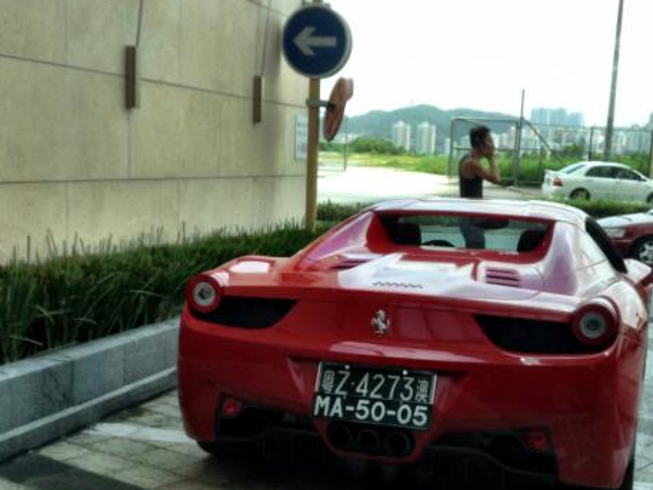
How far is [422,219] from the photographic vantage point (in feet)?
18.9

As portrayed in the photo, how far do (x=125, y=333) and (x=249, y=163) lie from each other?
6.33m

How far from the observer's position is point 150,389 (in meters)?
6.21

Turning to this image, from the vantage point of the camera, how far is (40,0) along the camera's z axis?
8.03 metres

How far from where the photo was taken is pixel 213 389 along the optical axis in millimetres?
4434

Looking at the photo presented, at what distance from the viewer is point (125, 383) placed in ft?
19.7

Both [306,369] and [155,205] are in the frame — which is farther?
[155,205]

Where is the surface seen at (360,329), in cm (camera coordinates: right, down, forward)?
(13, 33, 419)

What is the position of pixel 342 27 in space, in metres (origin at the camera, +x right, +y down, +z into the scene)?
(0.15, -2.14, 10.62)

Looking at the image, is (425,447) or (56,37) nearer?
(425,447)

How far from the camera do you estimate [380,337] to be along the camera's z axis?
4.16m

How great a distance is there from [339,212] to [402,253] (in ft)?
39.3

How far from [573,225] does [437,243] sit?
2.23 ft

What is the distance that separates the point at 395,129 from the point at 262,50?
6285cm

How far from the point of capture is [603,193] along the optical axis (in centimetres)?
3021

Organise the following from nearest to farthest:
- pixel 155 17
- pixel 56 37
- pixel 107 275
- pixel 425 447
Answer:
pixel 425 447, pixel 107 275, pixel 56 37, pixel 155 17

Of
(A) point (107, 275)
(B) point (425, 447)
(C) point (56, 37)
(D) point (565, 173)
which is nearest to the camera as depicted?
(B) point (425, 447)

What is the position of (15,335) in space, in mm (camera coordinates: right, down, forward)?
(-1577, 455, 5340)

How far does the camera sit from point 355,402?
411cm

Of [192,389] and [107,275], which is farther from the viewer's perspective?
[107,275]

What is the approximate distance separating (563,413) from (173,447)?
2.07m

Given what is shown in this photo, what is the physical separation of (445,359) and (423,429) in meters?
0.28

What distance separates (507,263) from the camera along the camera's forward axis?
482 centimetres
